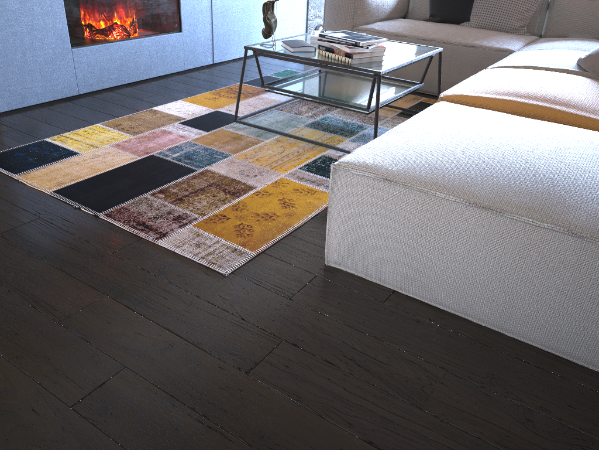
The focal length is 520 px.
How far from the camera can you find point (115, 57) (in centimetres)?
322

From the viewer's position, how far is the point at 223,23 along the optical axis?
392 centimetres

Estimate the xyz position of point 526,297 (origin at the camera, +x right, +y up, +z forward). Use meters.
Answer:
(0.57, -0.17, 1.29)

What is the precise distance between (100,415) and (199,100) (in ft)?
7.66

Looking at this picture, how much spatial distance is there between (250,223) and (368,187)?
1.79 ft

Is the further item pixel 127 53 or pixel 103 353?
pixel 127 53

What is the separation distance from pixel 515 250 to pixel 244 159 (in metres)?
1.38

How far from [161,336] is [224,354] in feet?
0.59

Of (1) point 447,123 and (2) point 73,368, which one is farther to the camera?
(1) point 447,123

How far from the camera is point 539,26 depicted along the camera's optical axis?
368 centimetres

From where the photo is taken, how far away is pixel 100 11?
10.0 feet

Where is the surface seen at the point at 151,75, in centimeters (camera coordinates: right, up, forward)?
(-100, 103, 350)

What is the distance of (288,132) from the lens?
2698mm

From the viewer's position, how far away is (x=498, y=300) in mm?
1343

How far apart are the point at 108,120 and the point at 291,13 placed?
2.43 m

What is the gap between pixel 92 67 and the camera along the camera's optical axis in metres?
3.11

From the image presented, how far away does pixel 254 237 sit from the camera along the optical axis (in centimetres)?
176

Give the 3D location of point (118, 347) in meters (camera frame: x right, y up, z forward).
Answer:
(-0.45, -0.29, 1.29)

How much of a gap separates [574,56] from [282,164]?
5.42 ft

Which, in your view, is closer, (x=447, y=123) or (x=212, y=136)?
(x=447, y=123)

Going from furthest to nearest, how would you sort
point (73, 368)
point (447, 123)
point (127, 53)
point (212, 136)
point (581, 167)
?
point (127, 53), point (212, 136), point (447, 123), point (581, 167), point (73, 368)

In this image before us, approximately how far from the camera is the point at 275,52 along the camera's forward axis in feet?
8.21

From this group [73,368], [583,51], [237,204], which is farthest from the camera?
[583,51]
